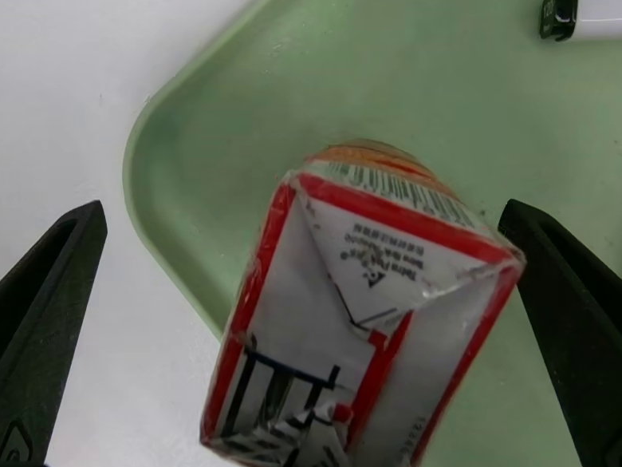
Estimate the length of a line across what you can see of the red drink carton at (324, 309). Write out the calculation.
Physical span ≈ 3.3 cm
Edge pixels: (246, 269), (461, 381)
Span in the image = √((461 - 246)² + (381 - 269)²) = 242 px
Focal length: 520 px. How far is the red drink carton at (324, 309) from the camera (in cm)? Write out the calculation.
Depth = focal length · physical span / span in the image = 520 · 3.3 / 242 = 7.1 cm
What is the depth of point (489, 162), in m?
0.15
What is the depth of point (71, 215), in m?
0.11
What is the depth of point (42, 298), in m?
0.09
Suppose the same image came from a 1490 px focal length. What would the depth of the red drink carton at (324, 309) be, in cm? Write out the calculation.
Depth = focal length · physical span / span in the image = 1490 · 3.3 / 242 = 20.3 cm
